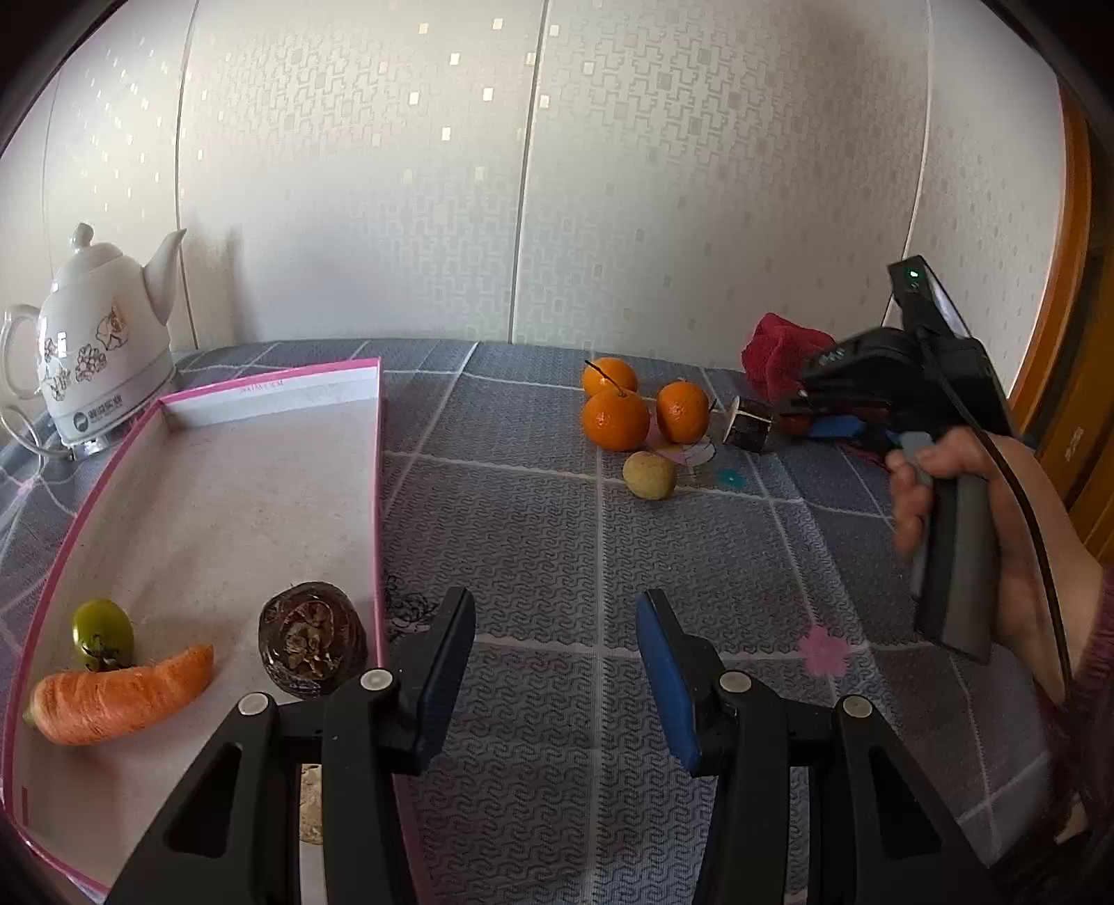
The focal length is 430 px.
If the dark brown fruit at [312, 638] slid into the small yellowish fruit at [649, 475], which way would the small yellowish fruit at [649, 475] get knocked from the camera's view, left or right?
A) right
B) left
A) right

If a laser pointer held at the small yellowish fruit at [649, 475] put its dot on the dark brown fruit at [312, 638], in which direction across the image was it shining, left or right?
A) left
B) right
A) left

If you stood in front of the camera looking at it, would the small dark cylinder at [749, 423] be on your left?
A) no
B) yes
B) yes

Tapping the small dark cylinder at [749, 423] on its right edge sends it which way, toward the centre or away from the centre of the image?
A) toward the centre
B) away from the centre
A) toward the centre

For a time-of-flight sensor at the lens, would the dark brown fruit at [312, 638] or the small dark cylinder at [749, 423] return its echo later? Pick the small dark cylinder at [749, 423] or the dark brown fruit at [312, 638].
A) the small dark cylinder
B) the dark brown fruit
A) the small dark cylinder

